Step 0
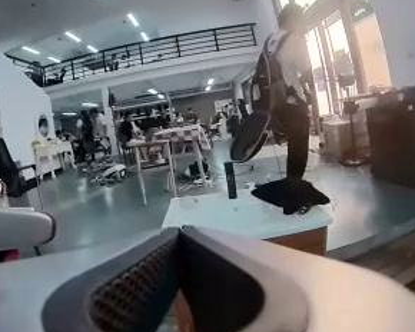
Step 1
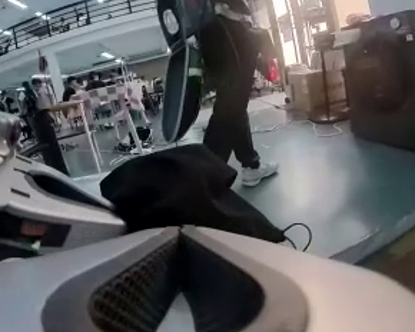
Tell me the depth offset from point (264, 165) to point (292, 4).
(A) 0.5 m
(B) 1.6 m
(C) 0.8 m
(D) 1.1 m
(B)
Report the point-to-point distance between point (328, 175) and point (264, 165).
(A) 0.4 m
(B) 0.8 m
(A)
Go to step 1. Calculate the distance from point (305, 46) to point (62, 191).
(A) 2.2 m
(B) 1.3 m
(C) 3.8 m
(C)
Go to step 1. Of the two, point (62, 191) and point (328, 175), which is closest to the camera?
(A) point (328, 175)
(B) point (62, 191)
(B)
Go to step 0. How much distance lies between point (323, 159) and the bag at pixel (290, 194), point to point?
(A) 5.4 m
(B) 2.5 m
(B)
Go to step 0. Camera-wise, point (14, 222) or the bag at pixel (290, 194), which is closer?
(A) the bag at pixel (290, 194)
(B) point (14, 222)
(B)
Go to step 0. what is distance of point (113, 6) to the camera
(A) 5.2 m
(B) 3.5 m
(A)
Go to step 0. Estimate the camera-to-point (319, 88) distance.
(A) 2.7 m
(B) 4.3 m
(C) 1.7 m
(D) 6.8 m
(B)
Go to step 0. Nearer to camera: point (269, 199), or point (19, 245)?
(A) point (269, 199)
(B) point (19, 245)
(B)
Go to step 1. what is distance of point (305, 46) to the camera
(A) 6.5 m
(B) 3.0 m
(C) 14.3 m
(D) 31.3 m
(B)
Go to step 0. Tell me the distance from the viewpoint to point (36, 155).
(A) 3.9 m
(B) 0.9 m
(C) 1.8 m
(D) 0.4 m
(A)
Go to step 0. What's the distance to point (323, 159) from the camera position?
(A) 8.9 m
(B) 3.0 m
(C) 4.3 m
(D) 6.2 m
(B)
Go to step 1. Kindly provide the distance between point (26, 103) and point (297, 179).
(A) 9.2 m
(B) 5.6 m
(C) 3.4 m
(B)
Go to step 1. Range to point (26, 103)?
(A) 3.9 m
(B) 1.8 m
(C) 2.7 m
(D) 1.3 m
(A)
